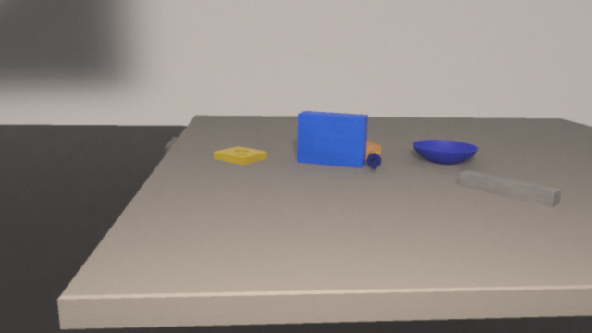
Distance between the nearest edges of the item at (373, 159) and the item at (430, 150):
72mm
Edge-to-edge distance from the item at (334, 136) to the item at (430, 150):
85mm
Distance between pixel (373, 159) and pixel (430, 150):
102mm
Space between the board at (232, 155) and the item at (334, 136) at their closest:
55mm
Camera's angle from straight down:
76°
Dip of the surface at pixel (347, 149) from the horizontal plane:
90°
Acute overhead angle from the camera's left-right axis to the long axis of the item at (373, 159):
82°
